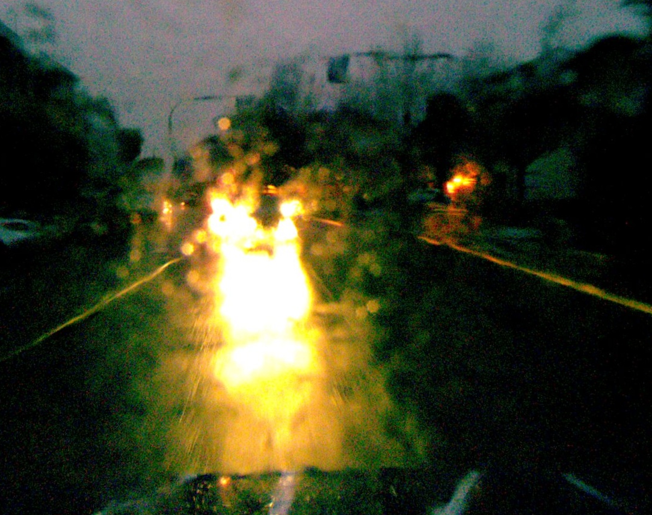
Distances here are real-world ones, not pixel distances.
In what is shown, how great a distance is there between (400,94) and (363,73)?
2.42 m

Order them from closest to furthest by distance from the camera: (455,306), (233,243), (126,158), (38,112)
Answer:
1. (455,306)
2. (233,243)
3. (38,112)
4. (126,158)

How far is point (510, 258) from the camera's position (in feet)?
42.6

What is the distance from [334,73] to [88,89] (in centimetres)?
1676

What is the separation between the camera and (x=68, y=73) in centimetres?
2681

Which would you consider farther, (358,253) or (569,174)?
(569,174)

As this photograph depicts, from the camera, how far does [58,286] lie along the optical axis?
10307 millimetres

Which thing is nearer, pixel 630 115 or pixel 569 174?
pixel 630 115

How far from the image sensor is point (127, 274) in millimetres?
12038

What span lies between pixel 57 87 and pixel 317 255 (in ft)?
61.3

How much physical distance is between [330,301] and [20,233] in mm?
7547

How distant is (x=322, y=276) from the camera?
37.5 feet

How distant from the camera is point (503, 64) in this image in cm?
3169

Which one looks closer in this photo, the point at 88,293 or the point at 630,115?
the point at 630,115

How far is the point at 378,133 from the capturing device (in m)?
24.3

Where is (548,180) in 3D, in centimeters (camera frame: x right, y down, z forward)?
(1644, -569, 4125)

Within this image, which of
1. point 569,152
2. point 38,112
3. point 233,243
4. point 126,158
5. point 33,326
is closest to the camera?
point 33,326

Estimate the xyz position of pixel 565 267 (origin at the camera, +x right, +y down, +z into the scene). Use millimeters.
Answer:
(4815, 172, 11492)

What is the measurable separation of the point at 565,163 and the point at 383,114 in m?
17.7

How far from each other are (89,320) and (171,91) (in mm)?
18256

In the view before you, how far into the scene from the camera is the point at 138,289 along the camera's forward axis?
33.5 ft

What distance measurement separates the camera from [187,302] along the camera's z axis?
8.97 m

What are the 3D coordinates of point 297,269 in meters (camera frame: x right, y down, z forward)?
(-0.67, 0.28, 12.73)
